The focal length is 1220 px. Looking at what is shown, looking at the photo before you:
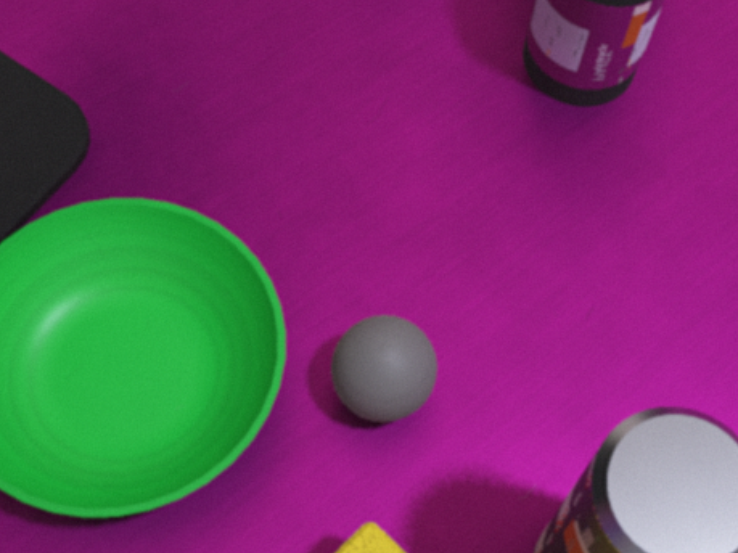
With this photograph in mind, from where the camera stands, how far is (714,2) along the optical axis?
1.957ft

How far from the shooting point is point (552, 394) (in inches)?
20.02

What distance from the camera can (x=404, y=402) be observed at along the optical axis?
474 millimetres

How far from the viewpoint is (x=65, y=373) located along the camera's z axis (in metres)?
0.504

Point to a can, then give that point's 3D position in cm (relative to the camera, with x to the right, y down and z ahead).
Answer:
(650,523), at (8.2, 7.2, 35.1)

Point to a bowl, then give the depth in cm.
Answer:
(111, 357), 50.7 cm

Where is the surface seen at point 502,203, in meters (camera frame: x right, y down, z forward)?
(0.060, -0.033, 0.546)

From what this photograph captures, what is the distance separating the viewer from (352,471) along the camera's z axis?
49.3 centimetres

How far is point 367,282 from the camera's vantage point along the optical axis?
0.528 metres

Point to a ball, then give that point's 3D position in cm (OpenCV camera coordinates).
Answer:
[383,368], at (0.6, 3.5, 46.8)

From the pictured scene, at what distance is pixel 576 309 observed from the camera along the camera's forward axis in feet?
1.723

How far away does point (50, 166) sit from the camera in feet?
1.761
